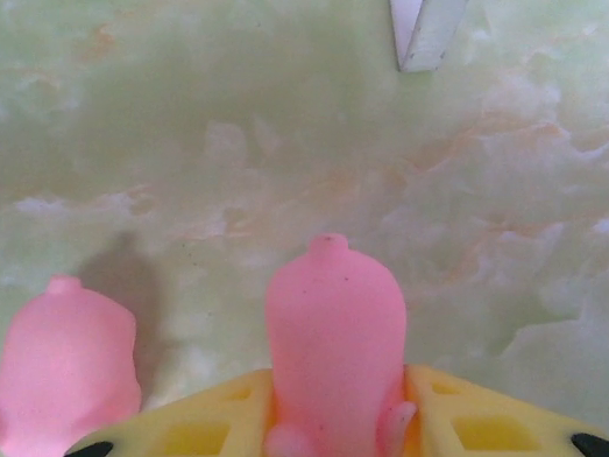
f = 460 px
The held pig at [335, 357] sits 8 cm from the camera.
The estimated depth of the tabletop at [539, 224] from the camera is 14 cm.
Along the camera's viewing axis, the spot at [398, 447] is 8 cm out.
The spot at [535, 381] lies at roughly 13 cm from the camera.
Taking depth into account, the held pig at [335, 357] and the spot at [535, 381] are 8 cm apart.
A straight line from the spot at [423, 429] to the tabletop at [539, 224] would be 9 cm long.
